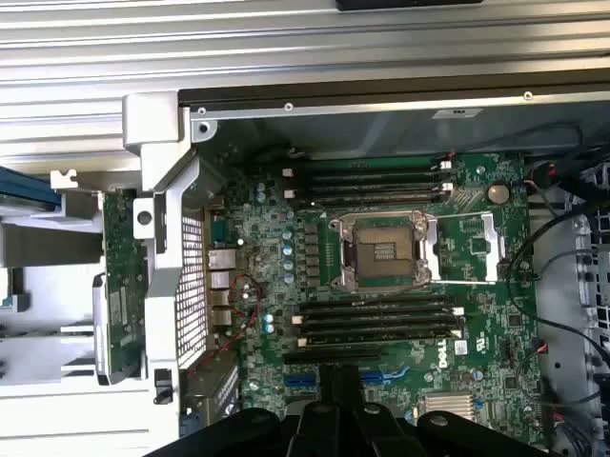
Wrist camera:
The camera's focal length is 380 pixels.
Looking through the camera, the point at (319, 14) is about 39.7 cm away.
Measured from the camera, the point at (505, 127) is 28.5 cm away.
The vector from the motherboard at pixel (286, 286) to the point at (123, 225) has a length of 15.5 cm.
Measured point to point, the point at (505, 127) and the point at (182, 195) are 24.3 cm apart.
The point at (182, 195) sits 22.9 cm from the camera.
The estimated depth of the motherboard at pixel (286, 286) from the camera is 35.9 cm.
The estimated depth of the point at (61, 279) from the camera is 37.4 cm.
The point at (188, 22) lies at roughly 39.6 cm from the camera.
